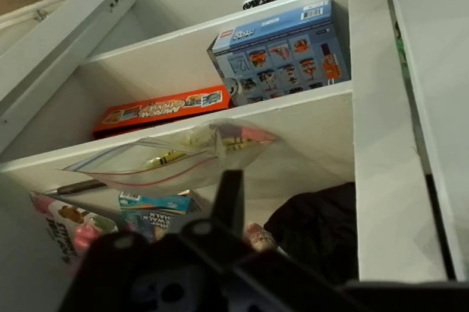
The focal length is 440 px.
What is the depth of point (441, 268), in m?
0.227
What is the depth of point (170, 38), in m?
0.742
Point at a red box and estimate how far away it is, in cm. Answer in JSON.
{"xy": [161, 108], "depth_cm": 78.5}
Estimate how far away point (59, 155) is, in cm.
53.5
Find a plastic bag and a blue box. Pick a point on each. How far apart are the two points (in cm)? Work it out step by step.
Plastic bag: pixel (178, 159), depth ≈ 39.7 cm
Blue box: pixel (279, 56), depth ≈ 67.1 cm
Gap across the image ≈ 17.4 cm
Depth gap = 67.1 - 39.7 = 27.4 cm
Distance = sqrt(gap across the image^2 + depth gap^2) = sqrt(17.4^2 + 27.4^2) = 32.5 cm
